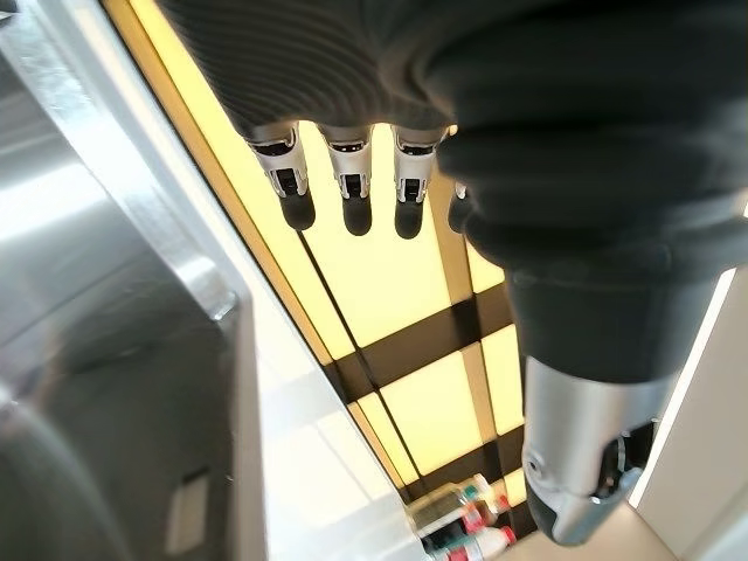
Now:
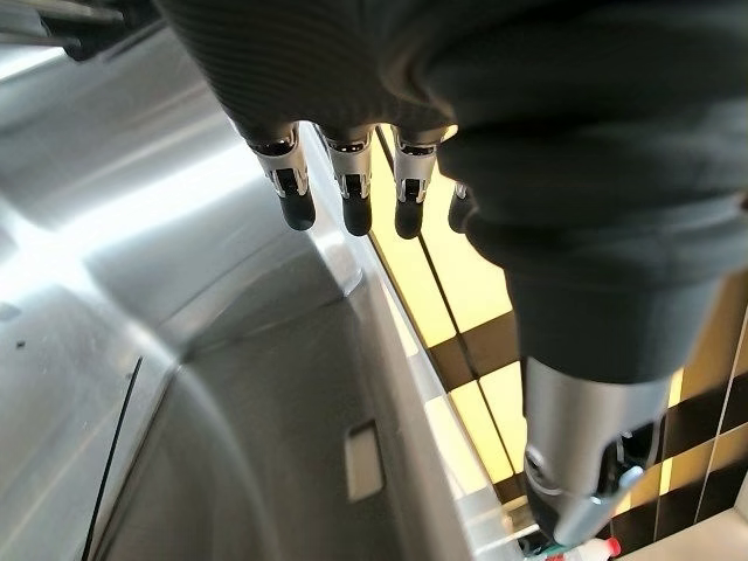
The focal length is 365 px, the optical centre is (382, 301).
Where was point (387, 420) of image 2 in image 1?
[220, 467]
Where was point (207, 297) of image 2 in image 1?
[45, 325]
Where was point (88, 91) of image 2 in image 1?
out of view
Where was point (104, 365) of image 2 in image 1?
out of view
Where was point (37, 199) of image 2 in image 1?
out of view
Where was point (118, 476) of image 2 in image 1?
out of view
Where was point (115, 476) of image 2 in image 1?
out of view
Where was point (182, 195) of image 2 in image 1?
[6, 215]
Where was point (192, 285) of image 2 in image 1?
[25, 312]
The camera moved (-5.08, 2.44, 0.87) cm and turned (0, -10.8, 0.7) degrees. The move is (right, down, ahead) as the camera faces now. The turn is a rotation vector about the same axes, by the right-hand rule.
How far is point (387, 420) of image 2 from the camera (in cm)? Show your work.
Match in image 1: (220, 467)
Lens distortion: small
Corrected for the turn = (220, 467) rotated by (0, 10.8, -0.7) degrees = (299, 458)
Disparity in x = 299 - 387 = -88 px
Pixels from centre = 299 - 382 = -83 px
Depth = (focal length * move right - pixels from centre * move ahead) / disparity = (365 * (-5.08) - (-83) * 0.87) / (-88) = (-1854.2 - (-72.21)) / (-88) = -1781.99 / (-88) = 20.2 cm
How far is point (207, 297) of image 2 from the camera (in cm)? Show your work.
Match in image 1: (45, 325)
Lens distortion: small
Corrected for the turn = (45, 325) rotated by (0, 10.8, -0.7) degrees = (155, 325)
Disparity in x = 155 - 207 = -52 px
Pixels from centre = 155 - 382 = -227 px
Depth = (focal length * move right - pixels from centre * move ahead) / disparity = (365 * (-5.08) - (-227) * 0.87) / (-52) = (-1854.2 - (-197.49)) / (-52) = -1656.71 / (-52) = 31.9 cm
